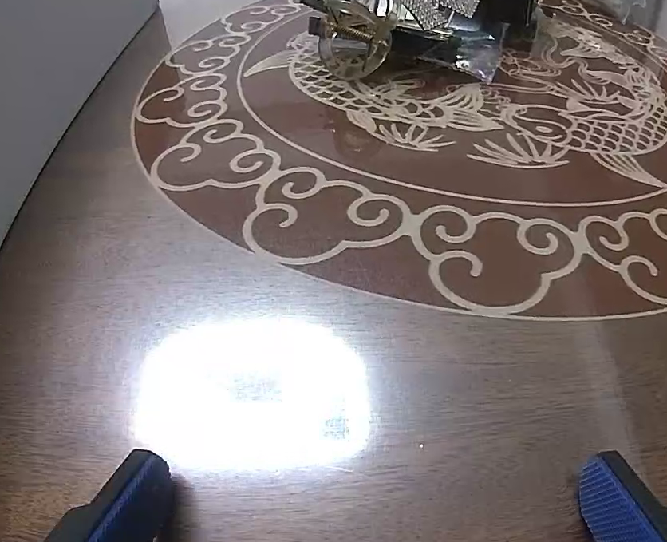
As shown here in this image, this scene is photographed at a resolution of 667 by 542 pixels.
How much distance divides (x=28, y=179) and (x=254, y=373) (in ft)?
0.467

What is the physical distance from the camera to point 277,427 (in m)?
0.112

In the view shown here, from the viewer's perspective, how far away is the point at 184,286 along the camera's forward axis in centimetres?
14.2

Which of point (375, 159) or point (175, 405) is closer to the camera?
point (175, 405)

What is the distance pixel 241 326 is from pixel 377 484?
5.6cm

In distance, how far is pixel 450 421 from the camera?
110mm

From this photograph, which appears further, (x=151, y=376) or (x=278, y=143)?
(x=278, y=143)

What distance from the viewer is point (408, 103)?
0.646ft

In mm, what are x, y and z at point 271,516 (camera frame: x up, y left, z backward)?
(-53, 14, -99)

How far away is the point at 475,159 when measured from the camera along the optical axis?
171 millimetres

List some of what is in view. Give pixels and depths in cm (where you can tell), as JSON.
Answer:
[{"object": "brass-coloured ornament", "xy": [356, 43], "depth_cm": 20.5}, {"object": "clear plastic sleeve", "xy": [463, 55]}, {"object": "bright lamp glare", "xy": [256, 394], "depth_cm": 11.8}]

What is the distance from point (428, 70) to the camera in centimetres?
21.6

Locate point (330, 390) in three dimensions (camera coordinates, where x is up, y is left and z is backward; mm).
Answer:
(-29, 1, -118)

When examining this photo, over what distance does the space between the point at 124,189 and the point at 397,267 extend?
0.357 ft

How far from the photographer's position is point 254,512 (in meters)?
0.099

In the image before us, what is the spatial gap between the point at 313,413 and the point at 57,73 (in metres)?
0.201

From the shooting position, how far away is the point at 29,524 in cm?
9.7
